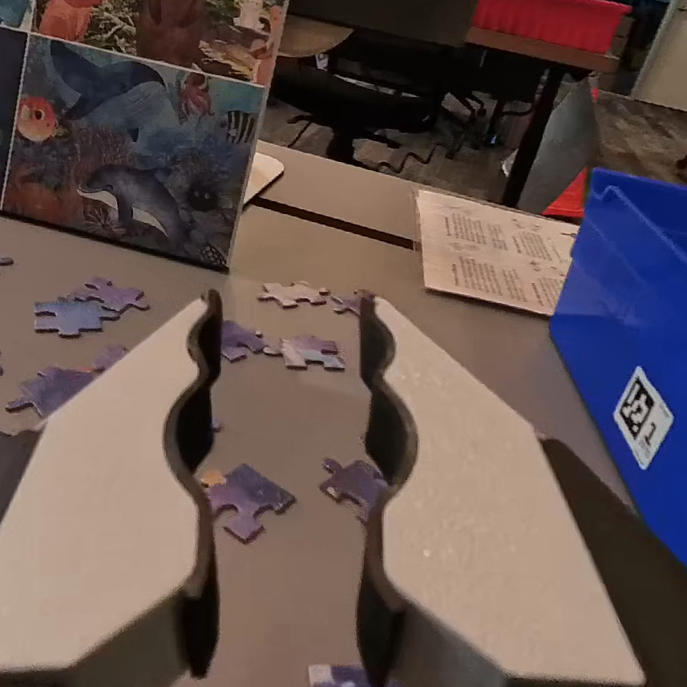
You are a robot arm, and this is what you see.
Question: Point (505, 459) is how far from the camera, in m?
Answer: 0.091 metres

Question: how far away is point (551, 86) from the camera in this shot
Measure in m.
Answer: 1.794 metres

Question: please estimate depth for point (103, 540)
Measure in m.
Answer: 0.074 metres

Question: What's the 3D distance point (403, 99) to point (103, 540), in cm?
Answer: 227.1 centimetres

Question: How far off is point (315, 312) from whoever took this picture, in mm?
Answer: 388 millimetres

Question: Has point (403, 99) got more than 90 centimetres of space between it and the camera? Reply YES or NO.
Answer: YES

